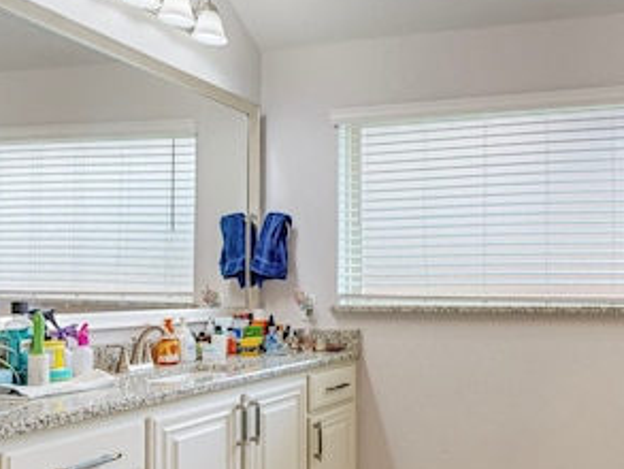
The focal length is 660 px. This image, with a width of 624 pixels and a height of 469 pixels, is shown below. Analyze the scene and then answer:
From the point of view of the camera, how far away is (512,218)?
2.90 metres

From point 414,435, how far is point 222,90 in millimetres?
1808

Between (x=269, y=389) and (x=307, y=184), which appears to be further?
(x=307, y=184)

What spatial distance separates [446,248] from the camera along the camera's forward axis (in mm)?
3037

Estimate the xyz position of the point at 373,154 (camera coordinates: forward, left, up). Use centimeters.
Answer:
(325, -32, 38)

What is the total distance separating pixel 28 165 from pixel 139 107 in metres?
0.54

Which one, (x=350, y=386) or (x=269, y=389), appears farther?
(x=350, y=386)

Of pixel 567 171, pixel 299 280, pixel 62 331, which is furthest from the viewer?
pixel 299 280

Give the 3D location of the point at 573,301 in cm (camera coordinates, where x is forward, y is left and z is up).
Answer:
(273, -115, -29)

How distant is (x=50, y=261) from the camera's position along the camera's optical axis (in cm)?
245

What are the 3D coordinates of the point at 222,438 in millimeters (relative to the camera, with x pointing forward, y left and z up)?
(2251, 283, -679)

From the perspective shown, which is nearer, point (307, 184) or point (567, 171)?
point (567, 171)

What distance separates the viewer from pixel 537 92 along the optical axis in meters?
2.84

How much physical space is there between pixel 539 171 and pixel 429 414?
1.23 m

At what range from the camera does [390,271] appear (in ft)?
10.3

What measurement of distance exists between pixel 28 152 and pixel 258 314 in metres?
1.22

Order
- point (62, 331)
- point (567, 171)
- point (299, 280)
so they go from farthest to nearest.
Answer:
point (299, 280)
point (567, 171)
point (62, 331)

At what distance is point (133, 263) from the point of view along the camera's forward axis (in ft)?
9.08

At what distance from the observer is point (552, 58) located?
9.31 feet

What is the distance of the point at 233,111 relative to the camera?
3.28m

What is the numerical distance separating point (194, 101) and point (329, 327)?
1179 millimetres

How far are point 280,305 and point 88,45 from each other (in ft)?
4.64

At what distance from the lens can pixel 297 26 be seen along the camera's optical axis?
10.8 ft
